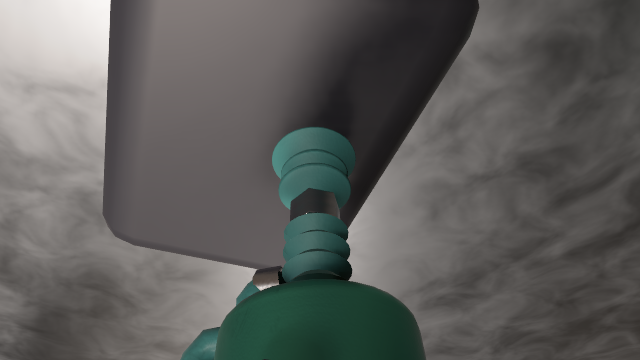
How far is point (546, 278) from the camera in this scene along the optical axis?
0.453 m

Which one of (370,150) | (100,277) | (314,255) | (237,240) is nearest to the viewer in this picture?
(314,255)

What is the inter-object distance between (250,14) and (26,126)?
283mm

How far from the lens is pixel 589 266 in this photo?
44.0 centimetres

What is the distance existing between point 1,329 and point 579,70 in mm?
640

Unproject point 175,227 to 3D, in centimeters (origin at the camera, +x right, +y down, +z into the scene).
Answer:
(-5.0, 1.6, 14.3)

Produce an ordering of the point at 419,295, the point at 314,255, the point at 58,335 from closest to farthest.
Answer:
the point at 314,255 < the point at 419,295 < the point at 58,335

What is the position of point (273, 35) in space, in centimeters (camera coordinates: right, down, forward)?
(-1.1, -3.4, 9.8)

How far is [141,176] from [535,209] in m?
0.354

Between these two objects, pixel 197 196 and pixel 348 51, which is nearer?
pixel 348 51

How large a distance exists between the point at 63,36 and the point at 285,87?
220 millimetres

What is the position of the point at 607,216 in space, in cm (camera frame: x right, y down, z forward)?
(26.6, 3.4, 38.6)

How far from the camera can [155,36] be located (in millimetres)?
98

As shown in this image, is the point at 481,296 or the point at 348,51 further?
the point at 481,296

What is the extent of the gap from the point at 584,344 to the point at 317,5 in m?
0.647

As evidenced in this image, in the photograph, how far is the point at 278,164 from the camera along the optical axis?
122 millimetres

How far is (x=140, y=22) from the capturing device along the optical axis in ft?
0.317

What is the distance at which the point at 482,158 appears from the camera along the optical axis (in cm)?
33.4

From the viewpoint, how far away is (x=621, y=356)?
0.594m

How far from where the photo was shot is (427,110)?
30.1cm

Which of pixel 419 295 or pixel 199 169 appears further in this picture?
pixel 419 295

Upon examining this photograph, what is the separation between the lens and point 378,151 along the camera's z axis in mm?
124

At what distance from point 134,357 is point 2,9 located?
0.457 meters
